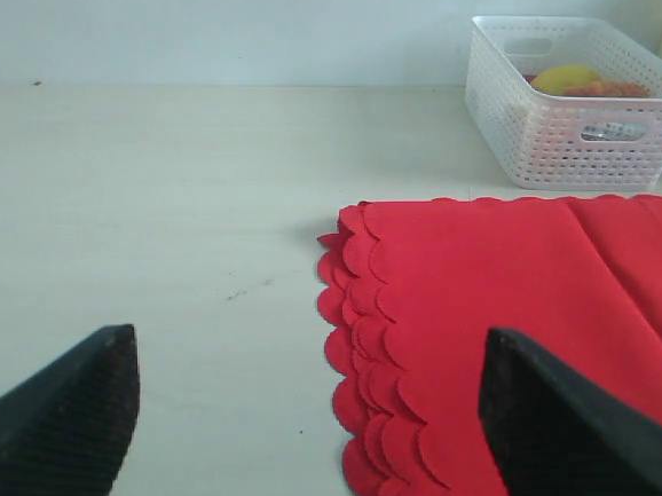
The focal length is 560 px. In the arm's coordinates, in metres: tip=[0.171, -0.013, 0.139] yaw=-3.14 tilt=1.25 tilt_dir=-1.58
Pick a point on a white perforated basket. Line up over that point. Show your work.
White perforated basket: at (554, 143)
Spot straight below the gripper: below the picture
Error right in the picture ≈ 0.200 m
Error up in the picture ≈ 0.320 m
Picture right, in the arm's axes = (cos(yaw), sin(yaw)) = (cos(-3.14), sin(-3.14)) = (-1.000, -0.002)
Picture up, in the arm's axes = (-sin(yaw), cos(yaw)) = (0.002, -1.000)
Move = error right × picture right + error up × picture up = 0.200 × (-1.000, -0.002) + 0.320 × (0.002, -1.000) = (-0.199, -0.320) m
Goal = tip + move = (0.171, -0.013) + (-0.199, -0.320) = (-0.028, -0.333) m
Distance to move = √((-0.199)² + (-0.320)²) = 0.377 m
Already lined up (within 0.02 m)? 0.377 ≥ 0.02, so no
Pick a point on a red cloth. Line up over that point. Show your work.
Red cloth: at (575, 273)
Spot straight below the gripper: below the picture
Error right in the picture ≈ 0.183 m
Error up in the picture ≈ 0.203 m
Picture right, in the arm's axes = (cos(yaw), sin(yaw)) = (cos(-3.14), sin(-3.14)) = (-1.000, -0.002)
Picture up, in the arm's axes = (-sin(yaw), cos(yaw)) = (0.002, -1.000)
Move = error right × picture right + error up × picture up = 0.183 × (-1.000, -0.002) + 0.203 × (0.002, -1.000) = (-0.183, -0.203) m
Goal = tip + move = (0.171, -0.013) + (-0.183, -0.203) = (-0.012, -0.216) m
Distance to move = √((-0.183)² + (-0.203)²) = 0.273 m
Already lined up (within 0.02 m)? 0.273 ≥ 0.02, so no
